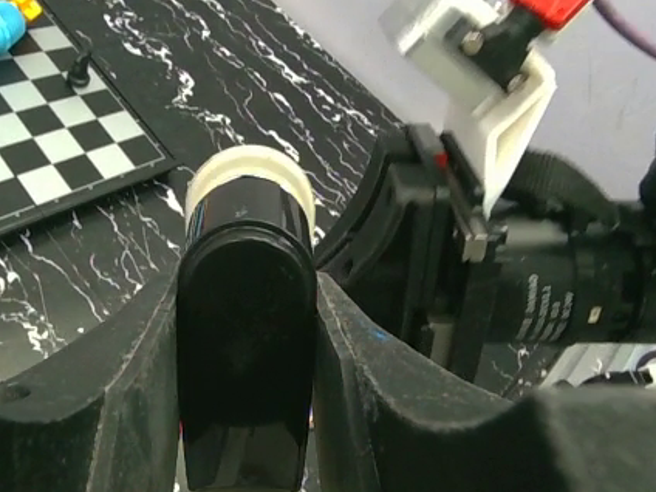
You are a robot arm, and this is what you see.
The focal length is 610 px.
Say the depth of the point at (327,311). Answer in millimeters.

117

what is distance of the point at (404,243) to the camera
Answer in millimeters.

211

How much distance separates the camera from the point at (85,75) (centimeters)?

60.2

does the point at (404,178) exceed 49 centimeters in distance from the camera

No

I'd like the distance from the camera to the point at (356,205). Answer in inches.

9.8

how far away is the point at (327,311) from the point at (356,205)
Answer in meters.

0.136

